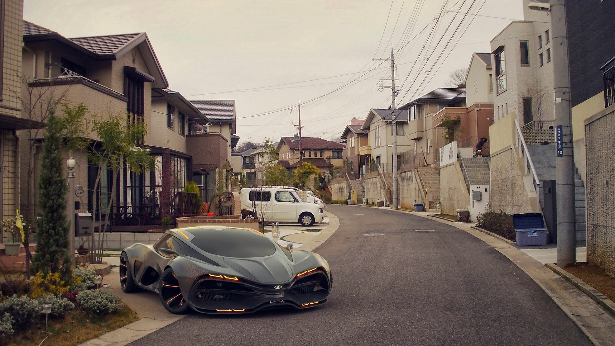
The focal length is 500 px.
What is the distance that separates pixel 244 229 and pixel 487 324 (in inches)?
164

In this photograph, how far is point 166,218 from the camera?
50.4 ft

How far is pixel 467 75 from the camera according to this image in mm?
39125

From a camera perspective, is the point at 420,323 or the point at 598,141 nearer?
the point at 420,323

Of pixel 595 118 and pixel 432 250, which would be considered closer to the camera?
pixel 595 118

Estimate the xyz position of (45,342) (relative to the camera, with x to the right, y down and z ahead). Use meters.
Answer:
(-3.01, 1.94, 5.70)

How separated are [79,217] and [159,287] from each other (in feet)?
10.3

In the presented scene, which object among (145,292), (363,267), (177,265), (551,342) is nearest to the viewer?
(551,342)

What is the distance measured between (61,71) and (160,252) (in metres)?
10.4

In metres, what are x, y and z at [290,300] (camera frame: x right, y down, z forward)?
(-0.24, 1.79, 7.02)

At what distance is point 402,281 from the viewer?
9.31m

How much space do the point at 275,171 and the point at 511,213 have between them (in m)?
21.6

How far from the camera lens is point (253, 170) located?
40.7 meters

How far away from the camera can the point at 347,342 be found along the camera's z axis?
5.54m

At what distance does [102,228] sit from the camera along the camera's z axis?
15.8 metres

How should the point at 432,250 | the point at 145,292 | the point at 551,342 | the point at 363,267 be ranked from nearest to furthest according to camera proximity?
1. the point at 551,342
2. the point at 145,292
3. the point at 363,267
4. the point at 432,250

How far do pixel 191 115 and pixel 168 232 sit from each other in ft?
66.2

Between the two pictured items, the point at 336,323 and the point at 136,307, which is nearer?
the point at 336,323

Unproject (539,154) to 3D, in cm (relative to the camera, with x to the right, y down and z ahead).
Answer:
(853, -67, 1834)

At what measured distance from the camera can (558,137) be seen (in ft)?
33.9

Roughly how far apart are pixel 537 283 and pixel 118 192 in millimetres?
13326

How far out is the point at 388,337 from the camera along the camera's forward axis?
5.70 m

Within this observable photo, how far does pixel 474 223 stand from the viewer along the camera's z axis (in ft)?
71.9
